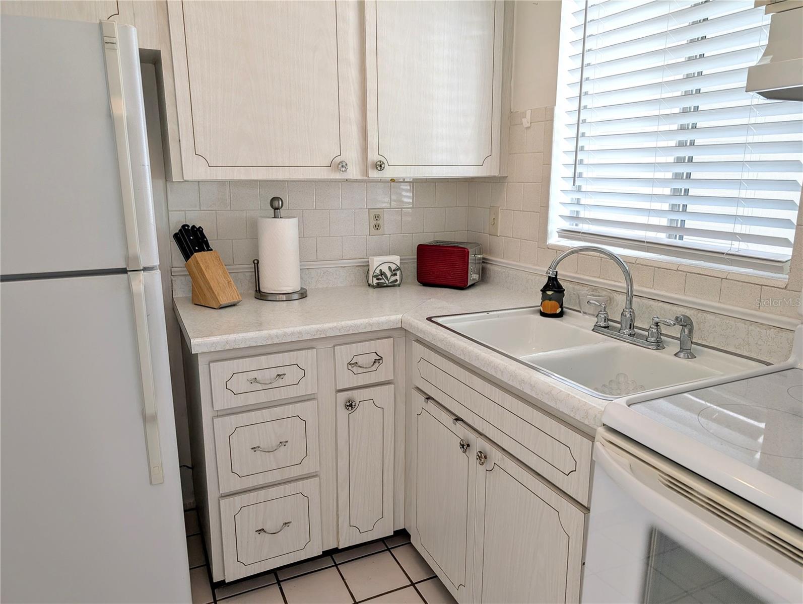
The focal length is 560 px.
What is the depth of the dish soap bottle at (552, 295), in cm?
187.5
